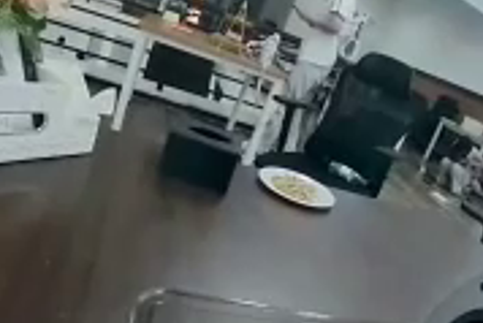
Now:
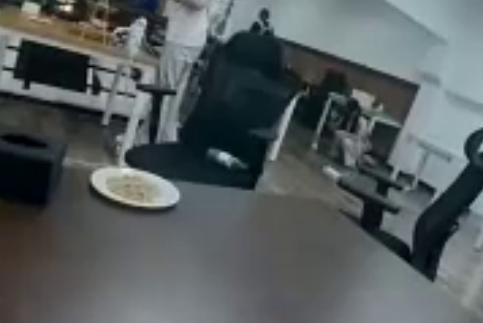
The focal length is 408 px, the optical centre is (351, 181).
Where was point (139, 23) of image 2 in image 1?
[273, 38]
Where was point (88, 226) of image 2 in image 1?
[262, 216]
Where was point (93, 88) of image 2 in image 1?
[215, 95]
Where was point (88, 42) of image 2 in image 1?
[224, 52]
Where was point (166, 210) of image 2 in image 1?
[324, 210]
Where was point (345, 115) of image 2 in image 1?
[456, 142]
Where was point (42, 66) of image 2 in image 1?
[172, 71]
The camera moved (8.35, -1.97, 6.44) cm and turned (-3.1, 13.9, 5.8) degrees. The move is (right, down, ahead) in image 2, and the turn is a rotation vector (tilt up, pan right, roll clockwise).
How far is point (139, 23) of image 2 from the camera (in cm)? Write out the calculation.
Same point in image 1: (273, 38)
Lens distortion: too large to triangulate
Estimated depth ≈ 219.2 cm
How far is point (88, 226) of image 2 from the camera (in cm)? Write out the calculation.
Same point in image 1: (262, 216)
Lens distortion: too large to triangulate
Estimated depth ≈ 50.4 cm
